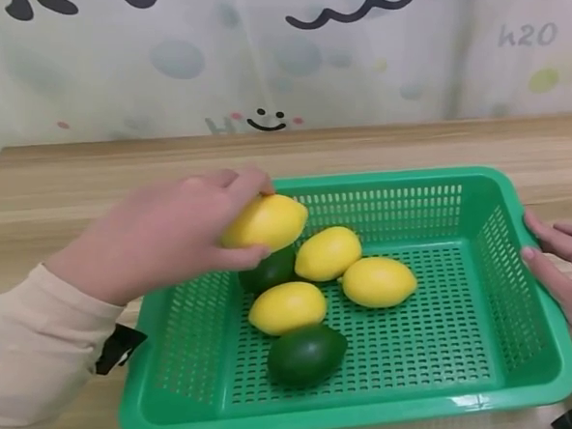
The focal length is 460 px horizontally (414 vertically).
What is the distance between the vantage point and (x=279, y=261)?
0.503 metres

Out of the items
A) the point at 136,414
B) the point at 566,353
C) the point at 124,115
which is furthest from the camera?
the point at 124,115

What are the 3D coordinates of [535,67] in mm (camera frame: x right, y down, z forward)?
(345, -230, 584)

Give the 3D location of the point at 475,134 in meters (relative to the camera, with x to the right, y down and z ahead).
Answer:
(0.283, -0.134, 0.653)

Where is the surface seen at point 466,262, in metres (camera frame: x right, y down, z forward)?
(0.205, 0.061, 0.501)

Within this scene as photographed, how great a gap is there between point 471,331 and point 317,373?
163 mm

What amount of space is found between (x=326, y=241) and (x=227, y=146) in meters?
0.285

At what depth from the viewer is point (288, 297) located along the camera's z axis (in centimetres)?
47.3

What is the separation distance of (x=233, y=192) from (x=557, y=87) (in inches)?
20.86

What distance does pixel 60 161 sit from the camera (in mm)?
729

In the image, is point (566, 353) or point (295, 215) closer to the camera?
point (566, 353)

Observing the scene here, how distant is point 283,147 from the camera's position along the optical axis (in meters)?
0.697

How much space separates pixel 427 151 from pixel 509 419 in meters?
0.401

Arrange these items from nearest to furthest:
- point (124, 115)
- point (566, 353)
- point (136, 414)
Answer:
point (566, 353) → point (136, 414) → point (124, 115)

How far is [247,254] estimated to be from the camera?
36.7 cm

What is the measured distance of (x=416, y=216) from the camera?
531 millimetres

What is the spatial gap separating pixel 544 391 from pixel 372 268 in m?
0.210

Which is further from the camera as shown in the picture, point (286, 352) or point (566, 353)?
point (286, 352)

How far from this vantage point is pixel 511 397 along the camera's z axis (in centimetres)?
31.6

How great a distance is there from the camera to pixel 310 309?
18.43 inches

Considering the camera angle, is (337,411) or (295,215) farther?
(295,215)

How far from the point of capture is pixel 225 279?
532 mm

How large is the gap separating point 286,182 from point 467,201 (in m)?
0.205
